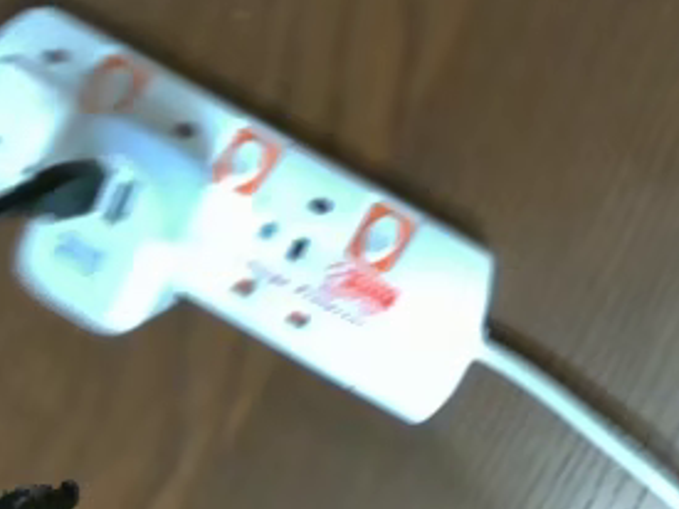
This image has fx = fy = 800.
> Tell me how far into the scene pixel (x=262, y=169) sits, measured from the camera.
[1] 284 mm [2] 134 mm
1
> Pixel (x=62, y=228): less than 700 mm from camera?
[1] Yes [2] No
1
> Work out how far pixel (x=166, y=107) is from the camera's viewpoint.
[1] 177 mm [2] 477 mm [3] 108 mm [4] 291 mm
4
